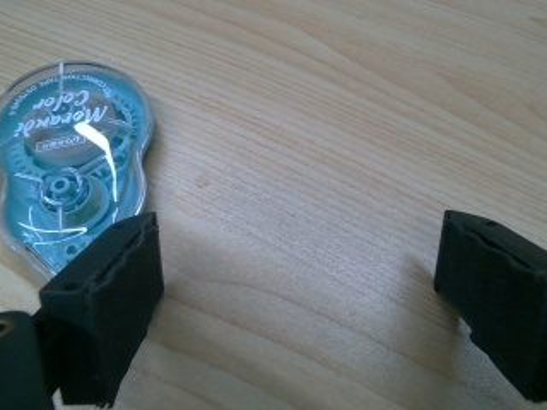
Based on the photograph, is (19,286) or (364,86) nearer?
(19,286)

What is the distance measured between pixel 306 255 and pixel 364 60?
0.290ft

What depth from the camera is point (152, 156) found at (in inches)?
4.89

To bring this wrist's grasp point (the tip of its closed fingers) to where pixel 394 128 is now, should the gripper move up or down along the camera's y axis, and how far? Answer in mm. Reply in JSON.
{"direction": "up", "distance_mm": 36}

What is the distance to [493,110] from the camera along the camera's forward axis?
0.138 metres

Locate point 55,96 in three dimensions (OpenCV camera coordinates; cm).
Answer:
(-6.9, -3.4, 11.5)

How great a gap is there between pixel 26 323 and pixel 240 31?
139 millimetres

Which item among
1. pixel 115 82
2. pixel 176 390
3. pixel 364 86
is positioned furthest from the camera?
pixel 364 86

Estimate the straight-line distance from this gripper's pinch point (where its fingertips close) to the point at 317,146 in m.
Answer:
0.034

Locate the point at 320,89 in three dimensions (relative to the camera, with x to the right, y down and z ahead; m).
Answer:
(0.018, -0.044, 0.141)

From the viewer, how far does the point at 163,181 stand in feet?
0.391

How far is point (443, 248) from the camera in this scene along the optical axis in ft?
0.284

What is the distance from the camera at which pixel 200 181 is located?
0.120 m

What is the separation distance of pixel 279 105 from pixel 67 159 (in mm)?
73

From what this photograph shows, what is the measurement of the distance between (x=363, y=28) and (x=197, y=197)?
106 mm

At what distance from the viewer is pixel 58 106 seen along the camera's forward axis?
0.114 metres

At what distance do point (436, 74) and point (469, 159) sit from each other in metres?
0.042

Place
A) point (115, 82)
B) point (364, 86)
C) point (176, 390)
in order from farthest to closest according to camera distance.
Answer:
point (364, 86), point (115, 82), point (176, 390)

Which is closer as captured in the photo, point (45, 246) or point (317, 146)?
point (45, 246)

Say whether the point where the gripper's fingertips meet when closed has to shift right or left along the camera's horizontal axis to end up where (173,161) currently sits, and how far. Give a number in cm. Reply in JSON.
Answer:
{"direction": "left", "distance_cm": 4.0}

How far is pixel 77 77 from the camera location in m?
0.120

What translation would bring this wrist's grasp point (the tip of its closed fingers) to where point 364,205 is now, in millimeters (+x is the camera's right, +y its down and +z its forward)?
(22, -8, 4)

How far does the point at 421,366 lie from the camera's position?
0.309 feet

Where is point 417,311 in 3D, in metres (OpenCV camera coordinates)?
(0.039, 0.029, 0.101)

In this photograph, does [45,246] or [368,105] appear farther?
[368,105]

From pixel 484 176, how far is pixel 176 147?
0.103m

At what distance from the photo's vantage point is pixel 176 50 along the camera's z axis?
0.495 feet
